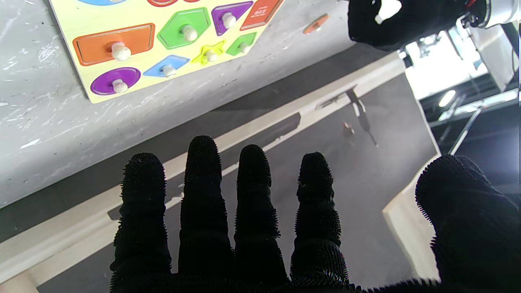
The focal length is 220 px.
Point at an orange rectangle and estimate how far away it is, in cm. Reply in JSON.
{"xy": [93, 45], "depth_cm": 16.4}
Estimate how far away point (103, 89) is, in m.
0.224
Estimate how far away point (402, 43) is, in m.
0.314
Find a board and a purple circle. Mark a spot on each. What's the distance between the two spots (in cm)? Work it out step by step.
Board: pixel (141, 42), depth: about 19.1 cm
Purple circle: pixel (127, 73), depth: about 22.3 cm
Difference across the image: about 3.5 cm
Depth difference = 22.3 - 19.1 = 3.2 cm
Total distance = sqrt(difference across the image^2 + depth difference^2) = sqrt(3.5^2 + 3.2^2) = 4.7 cm
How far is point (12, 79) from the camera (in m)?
0.156
